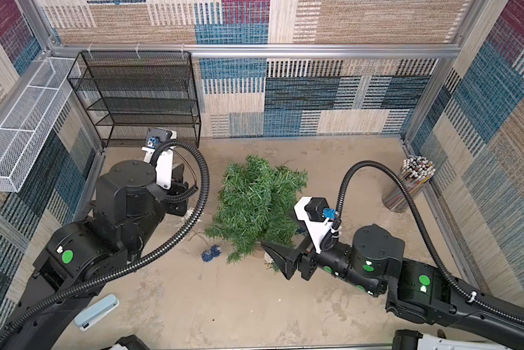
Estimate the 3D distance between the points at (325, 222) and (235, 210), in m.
0.22
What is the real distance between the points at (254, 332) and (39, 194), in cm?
69.8
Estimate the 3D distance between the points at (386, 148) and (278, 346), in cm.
80.5
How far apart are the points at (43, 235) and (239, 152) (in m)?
0.67
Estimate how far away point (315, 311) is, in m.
0.84
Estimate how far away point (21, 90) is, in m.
0.81
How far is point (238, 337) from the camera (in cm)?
80.3
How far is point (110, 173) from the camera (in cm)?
39.3
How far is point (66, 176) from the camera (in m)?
1.05
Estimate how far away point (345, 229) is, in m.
1.00
